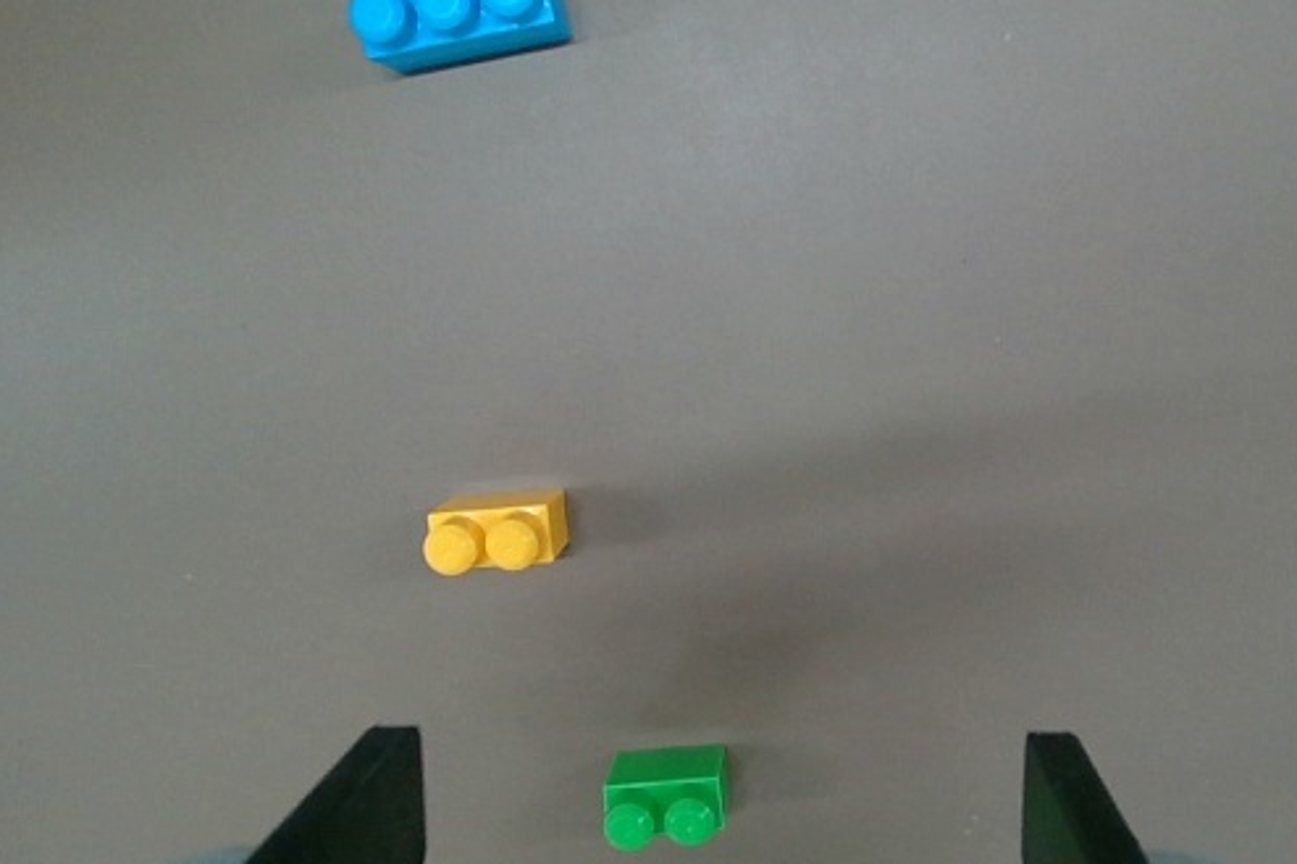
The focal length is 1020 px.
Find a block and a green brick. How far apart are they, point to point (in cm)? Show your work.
Block: pixel (497, 534), depth ~ 50.5 cm
Green brick: pixel (668, 794), depth ~ 53.1 cm
Gap across the image ~ 16.2 cm
Depth gap = 53.1 - 50.5 = 2.6 cm
Total distance = sqrt(gap across the image**2 + depth gap**2) = sqrt(16.2**2 + 2.6**2) = 16.4 cm
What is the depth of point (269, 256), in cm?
53.9
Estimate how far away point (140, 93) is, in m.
0.528
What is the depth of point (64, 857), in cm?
57.8
